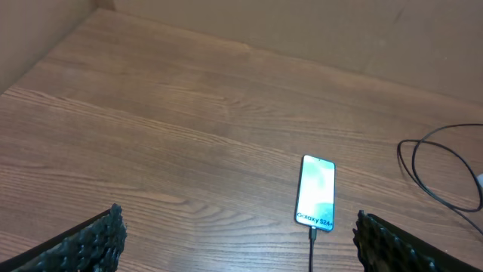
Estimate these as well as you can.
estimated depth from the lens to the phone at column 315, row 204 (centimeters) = 49
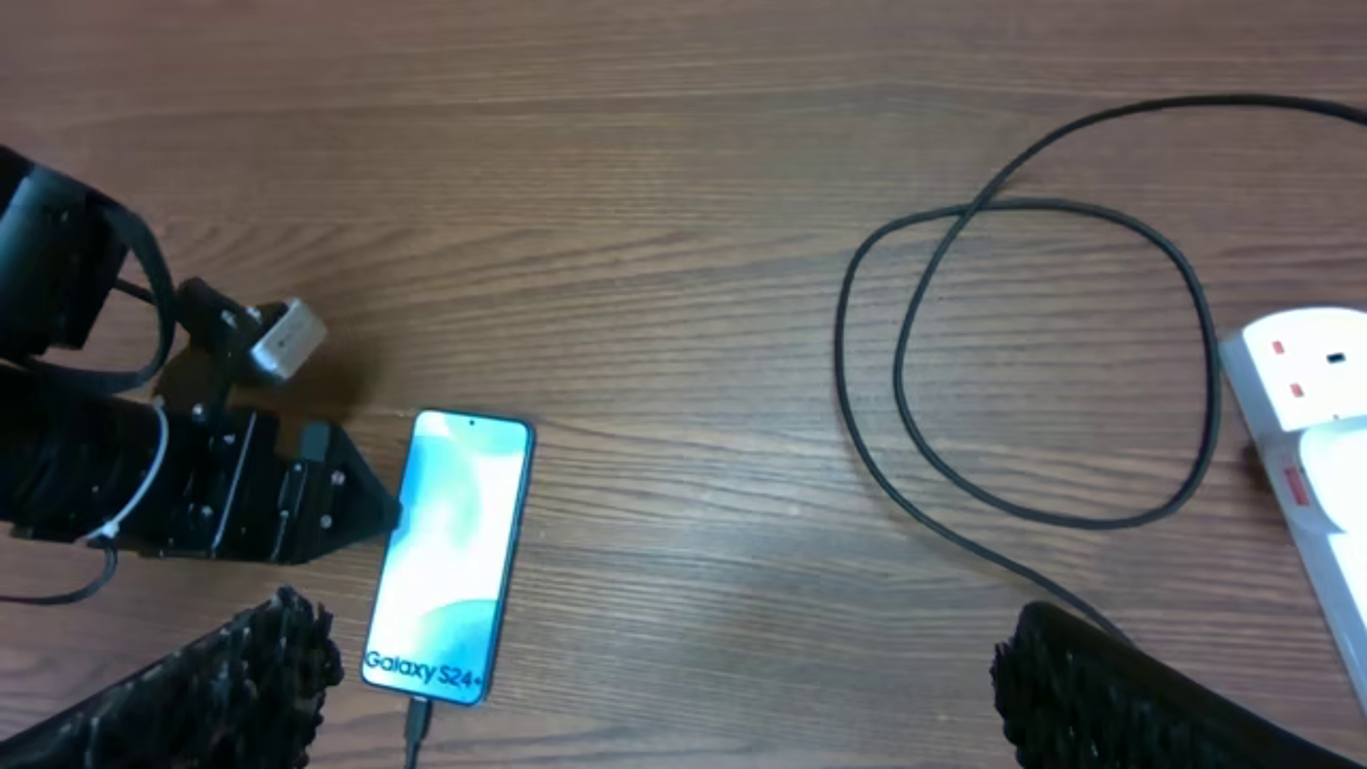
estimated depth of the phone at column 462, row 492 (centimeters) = 40
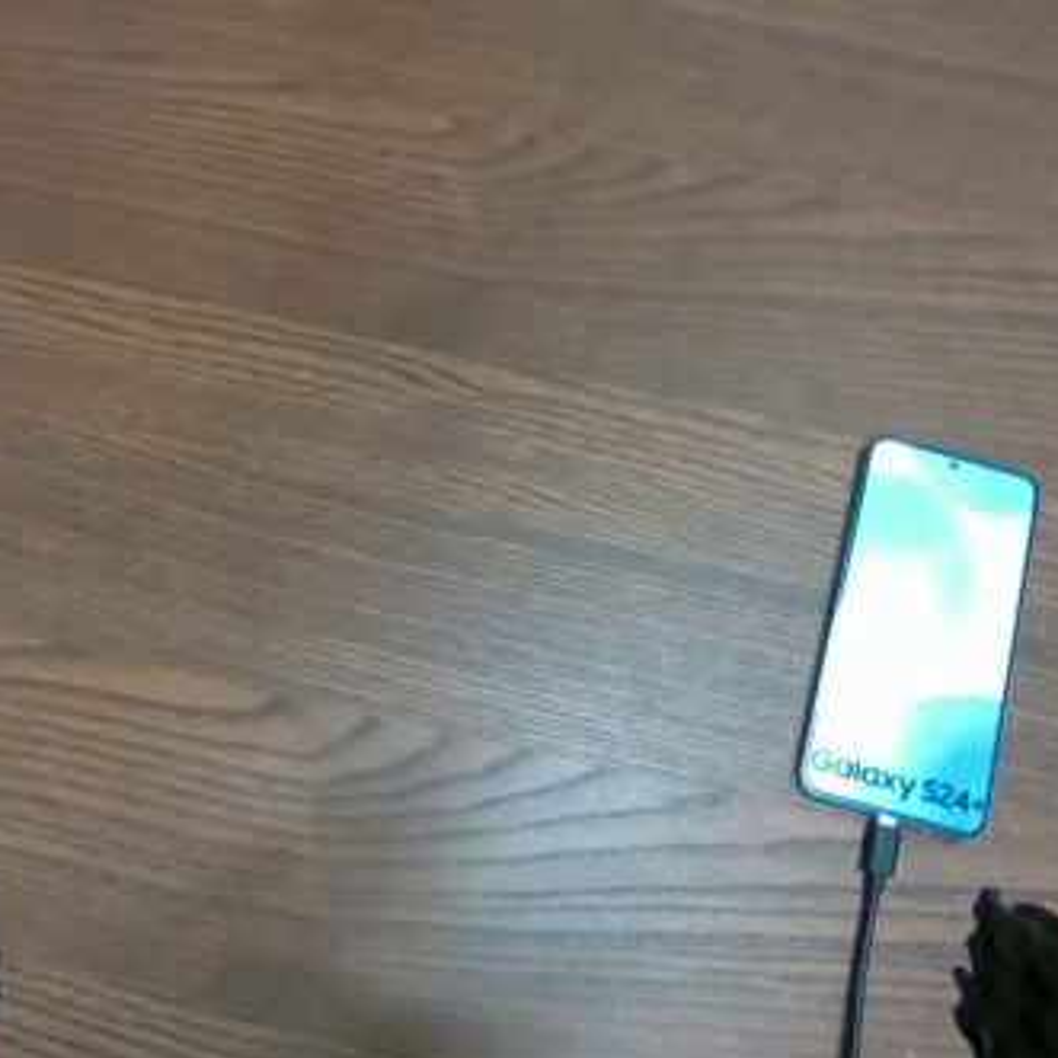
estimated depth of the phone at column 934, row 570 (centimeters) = 43
